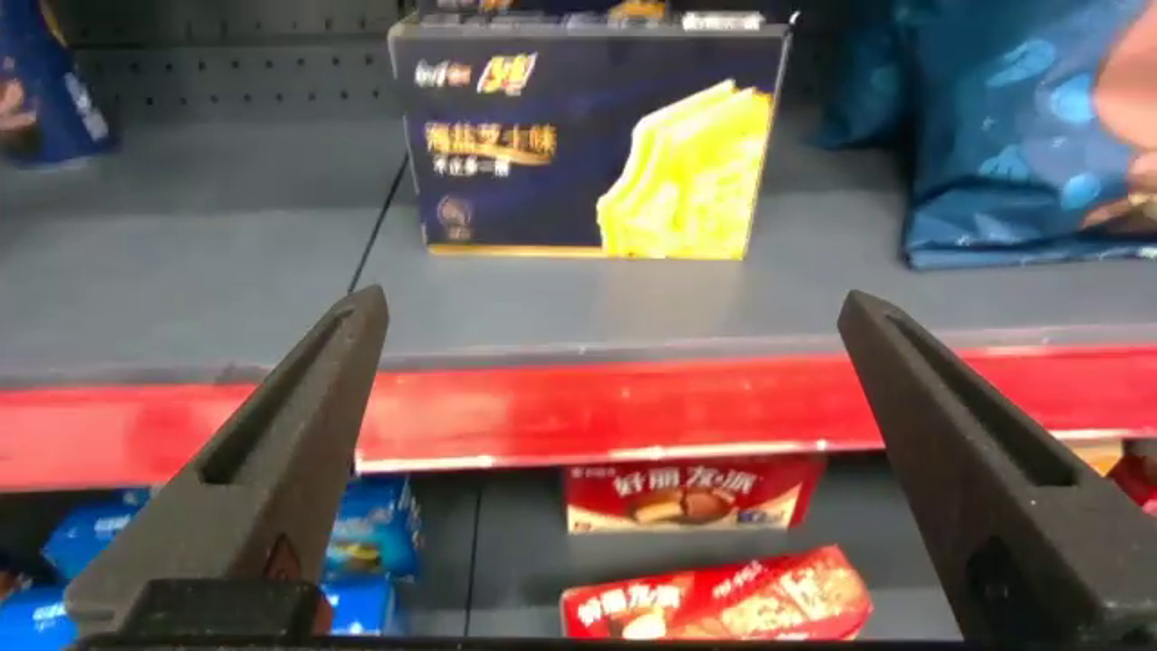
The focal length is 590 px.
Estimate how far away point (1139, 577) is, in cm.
6.4
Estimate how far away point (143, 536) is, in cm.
6.8
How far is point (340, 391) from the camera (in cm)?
9.9
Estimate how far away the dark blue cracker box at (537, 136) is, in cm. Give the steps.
Real size: about 17.1 cm
Edge pixels: (407, 141), (770, 129)
Apparent size = sqrt((770 - 407)^2 + (141 - 129)^2) = 363 px
Depth = focal length * real size / apparent size = 590 * 17.1 / 363 = 27.8 cm
